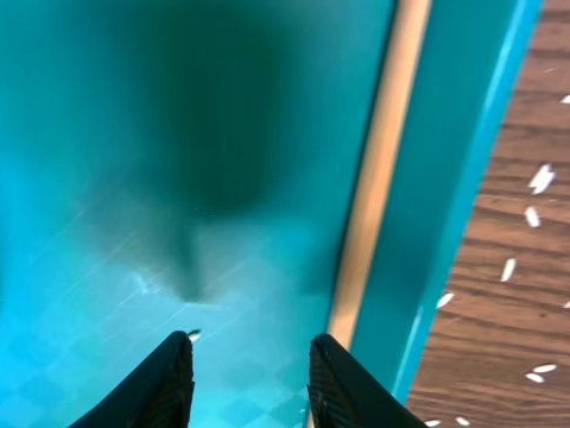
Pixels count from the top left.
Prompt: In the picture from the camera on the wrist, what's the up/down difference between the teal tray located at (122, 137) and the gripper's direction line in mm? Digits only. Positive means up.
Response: +50

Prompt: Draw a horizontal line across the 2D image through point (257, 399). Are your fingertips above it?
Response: yes

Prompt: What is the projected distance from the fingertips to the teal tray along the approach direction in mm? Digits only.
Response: 17

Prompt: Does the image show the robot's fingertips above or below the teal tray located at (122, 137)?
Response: below

